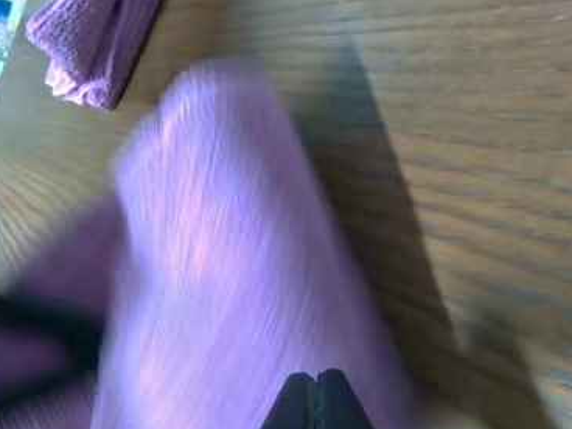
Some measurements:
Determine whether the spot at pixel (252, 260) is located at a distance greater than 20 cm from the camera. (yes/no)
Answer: no
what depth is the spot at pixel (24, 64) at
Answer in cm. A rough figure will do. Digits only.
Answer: 58
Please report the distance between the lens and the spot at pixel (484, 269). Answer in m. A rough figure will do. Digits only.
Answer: 0.11
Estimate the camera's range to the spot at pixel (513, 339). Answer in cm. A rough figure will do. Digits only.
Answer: 10
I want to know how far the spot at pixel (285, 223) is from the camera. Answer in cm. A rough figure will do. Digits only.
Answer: 13
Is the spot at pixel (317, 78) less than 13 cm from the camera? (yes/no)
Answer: no
